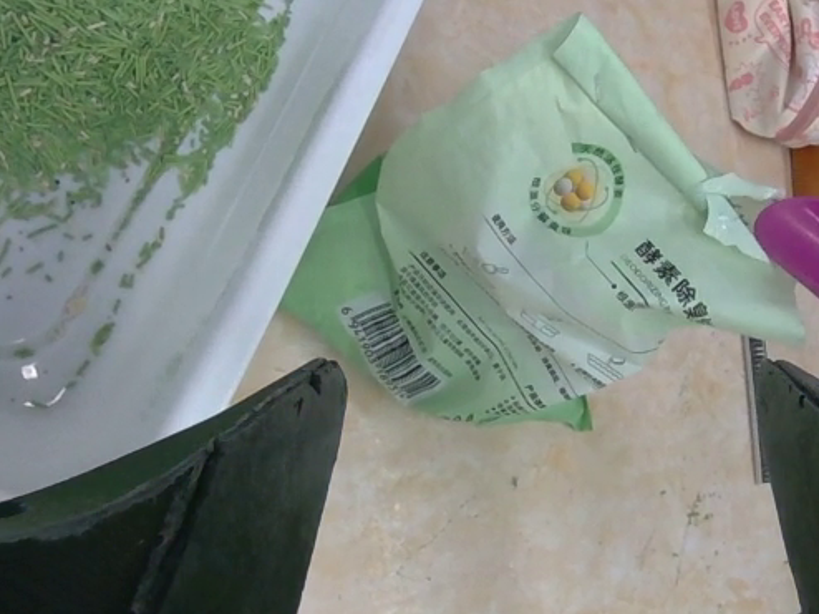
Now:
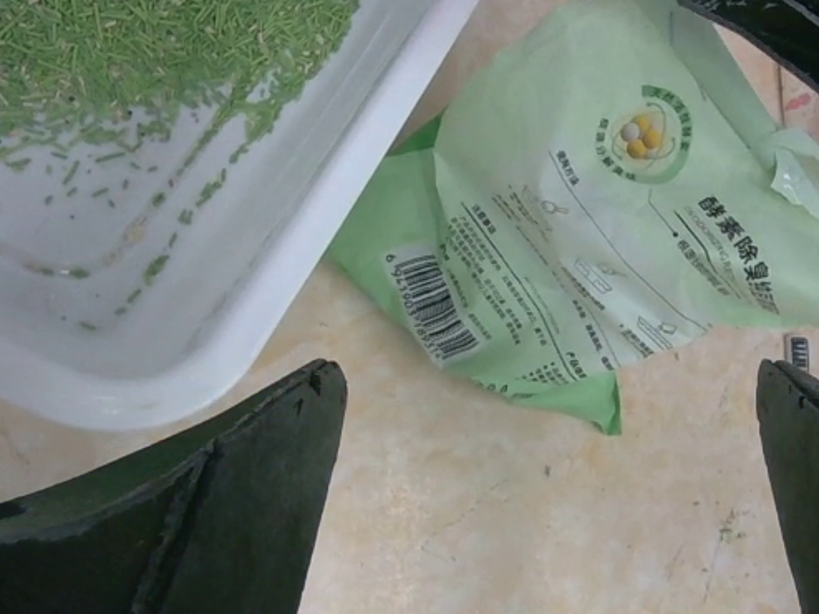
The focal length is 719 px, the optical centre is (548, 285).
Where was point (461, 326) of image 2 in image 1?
[422, 369]
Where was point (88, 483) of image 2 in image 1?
on the gripper
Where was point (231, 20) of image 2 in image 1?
[152, 72]
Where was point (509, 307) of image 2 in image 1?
[467, 347]
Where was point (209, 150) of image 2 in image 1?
[144, 209]
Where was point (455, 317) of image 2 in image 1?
[415, 362]
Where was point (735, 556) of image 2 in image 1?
[704, 538]
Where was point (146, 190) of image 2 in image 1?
[83, 259]
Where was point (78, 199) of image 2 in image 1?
[13, 279]
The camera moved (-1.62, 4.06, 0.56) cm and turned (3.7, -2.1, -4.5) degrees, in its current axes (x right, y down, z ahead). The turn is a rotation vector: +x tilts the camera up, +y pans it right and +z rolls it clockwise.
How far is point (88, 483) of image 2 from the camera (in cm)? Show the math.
In image 1: it moves with the camera, so can't triangulate
Depth ≈ 8.3 cm
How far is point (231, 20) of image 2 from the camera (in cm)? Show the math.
In image 1: (152, 72)
Lens distortion: small
Corrected for the turn = (152, 72) rotated by (-3.7, 2.1, 4.5) degrees = (208, 97)
Disparity in y = 97 - 20 = 77 px
Pixels from centre = 97 - 285 = -188 px
Depth = (focal length * move down - pixels from centre * move ahead) / disparity = (719 * 4.06 - (-188) * 0.56) / 77 = (2919.14 - (-105.28)) / 77 = 3024.42 / 77 = 39.3 cm
